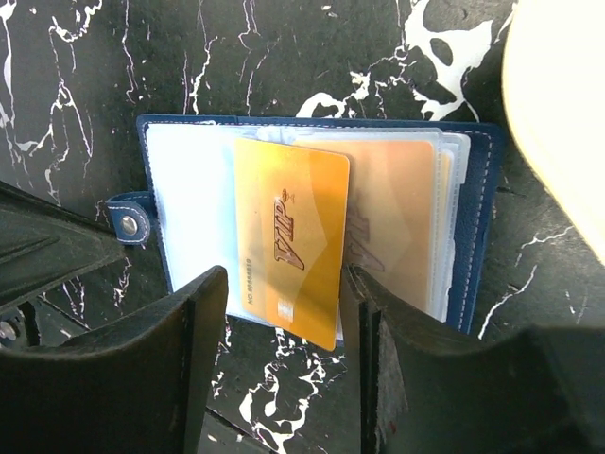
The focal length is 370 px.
- Left or right: where is the card holder at (135, 212) relative to the jaws?
- left
- find the forward offset of the card holder at (135, 212) from the fingertips along the tool axis
- roughly 1.6 inches
